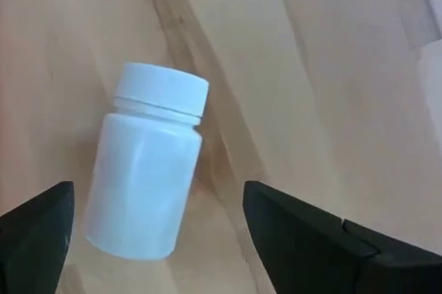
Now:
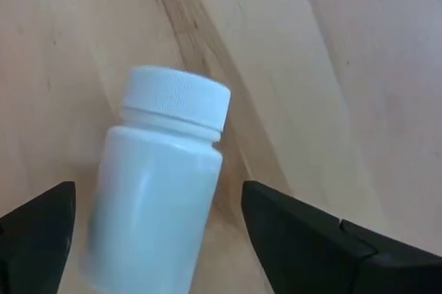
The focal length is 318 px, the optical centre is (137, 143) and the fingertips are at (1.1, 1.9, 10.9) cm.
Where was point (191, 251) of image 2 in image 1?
[176, 215]
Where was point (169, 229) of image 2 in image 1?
[158, 197]
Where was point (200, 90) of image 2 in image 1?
[182, 83]
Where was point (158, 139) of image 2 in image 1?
[147, 125]
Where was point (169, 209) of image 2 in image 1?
[157, 182]
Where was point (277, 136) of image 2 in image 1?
[251, 117]
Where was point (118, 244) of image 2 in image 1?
[116, 211]
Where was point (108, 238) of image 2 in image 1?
[108, 206]
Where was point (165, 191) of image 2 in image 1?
[154, 167]
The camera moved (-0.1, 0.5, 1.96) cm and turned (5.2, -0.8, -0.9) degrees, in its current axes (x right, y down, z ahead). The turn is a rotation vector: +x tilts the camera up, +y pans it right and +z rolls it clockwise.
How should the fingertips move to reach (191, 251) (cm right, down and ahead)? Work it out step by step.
In image 1: (176, 215)
Lens distortion: small
Without the rotation = (176, 215) rotated by (-5.2, 0.8, 0.9) degrees = (180, 247)
Disparity in x = 180 - 191 = -11 px
Pixels from centre = 180 - 137 = 43 px
Depth = (focal length * move right - pixels from centre * move ahead) / disparity = (318 * (-0.1) - 43 * 1.96) / (-11) = (-31.8 - 84.28) / (-11) = -116.08 / (-11) = 10.6 cm
Right of the camera = (x - centre x) * depth / focal length = (191 - 137) * 10.6 / 318 = 1.8 cm
Down from the camera = (y - centre y) * depth / focal length = (251 - 143) * 10.6 / 318 = 3.6 cm
Offset = (right, down, depth) - fingertips = (1.8, 3.6, 10.6) - (1.1, 1.9, 10.9) = (0.7, 1.7, -0.3) cm
If I closed now, would that point be between the fingertips? maybe
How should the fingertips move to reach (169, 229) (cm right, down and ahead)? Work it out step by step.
In image 1: (158, 197)
Lens distortion: small
Without the rotation = (158, 197) rotated by (-5.2, 0.8, 0.9) degrees = (162, 228)
Disparity in x = 162 - 169 = -7 px, too small to triangulate
Depth by eye: about 9.4 cm
Right of the camera = (x - centre x) * depth / focal length = (169 - 137) * 9.4 / 318 = 0.9 cm
Down from the camera = (y - centre y) * depth / focal length = (229 - 143) * 9.4 / 318 = 2.5 cm
Offset = (right, down, depth) - fingertips = (0.9, 2.5, 9.4) - (1.1, 1.9, 10.9) = (-0.2, 0.6, -1.5) cm
If I closed now, would that point be between the fingertips? yes
